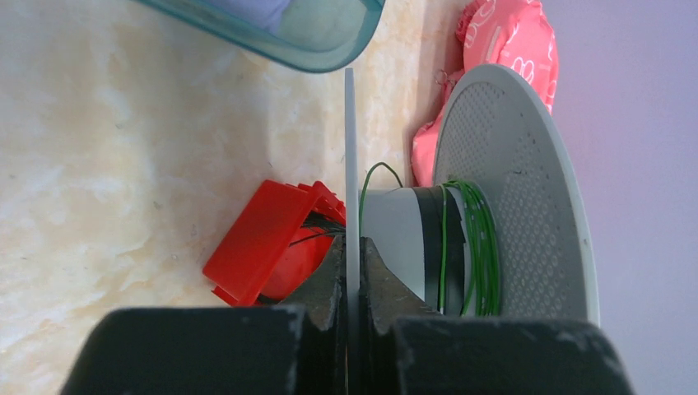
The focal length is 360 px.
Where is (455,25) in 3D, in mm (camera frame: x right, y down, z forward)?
(154, -262, 540)

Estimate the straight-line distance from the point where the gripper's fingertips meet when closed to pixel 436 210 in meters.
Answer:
0.040

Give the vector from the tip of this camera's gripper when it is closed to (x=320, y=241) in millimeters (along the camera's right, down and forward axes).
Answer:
(-39, 31, 257)

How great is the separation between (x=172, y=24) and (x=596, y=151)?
723 mm

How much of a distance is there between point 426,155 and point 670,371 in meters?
0.630

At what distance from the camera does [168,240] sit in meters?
0.282

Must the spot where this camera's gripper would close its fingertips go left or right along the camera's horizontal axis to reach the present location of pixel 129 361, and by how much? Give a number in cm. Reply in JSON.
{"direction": "left", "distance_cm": 2.0}

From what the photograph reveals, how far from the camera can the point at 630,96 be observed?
623 mm

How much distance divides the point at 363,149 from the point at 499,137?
0.296 metres

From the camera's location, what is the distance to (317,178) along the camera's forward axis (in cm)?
39.1

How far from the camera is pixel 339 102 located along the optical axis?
1.286 ft

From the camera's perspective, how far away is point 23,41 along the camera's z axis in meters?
0.198

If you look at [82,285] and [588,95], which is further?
[588,95]

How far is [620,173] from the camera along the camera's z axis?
0.650 metres

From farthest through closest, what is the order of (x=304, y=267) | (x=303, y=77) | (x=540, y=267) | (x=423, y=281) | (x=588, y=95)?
1. (x=588, y=95)
2. (x=304, y=267)
3. (x=303, y=77)
4. (x=423, y=281)
5. (x=540, y=267)

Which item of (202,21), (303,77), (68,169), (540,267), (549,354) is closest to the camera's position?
(549,354)

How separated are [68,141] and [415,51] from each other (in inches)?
15.72

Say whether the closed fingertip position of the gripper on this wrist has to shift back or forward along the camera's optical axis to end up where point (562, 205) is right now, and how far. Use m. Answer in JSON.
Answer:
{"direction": "back", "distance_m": 0.041}

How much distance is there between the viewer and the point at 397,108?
0.474 metres

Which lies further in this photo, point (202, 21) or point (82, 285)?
point (82, 285)

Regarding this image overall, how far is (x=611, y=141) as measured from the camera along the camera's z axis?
25.59 inches

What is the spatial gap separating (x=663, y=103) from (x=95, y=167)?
2.612ft

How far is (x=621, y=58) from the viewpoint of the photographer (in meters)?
0.622

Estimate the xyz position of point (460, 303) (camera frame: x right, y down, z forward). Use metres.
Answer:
(0.045, 0.045, 0.152)

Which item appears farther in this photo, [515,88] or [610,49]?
[610,49]

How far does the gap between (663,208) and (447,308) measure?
68.6cm

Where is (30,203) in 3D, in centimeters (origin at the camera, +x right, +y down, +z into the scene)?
(-19.8, 0.4, 21.4)
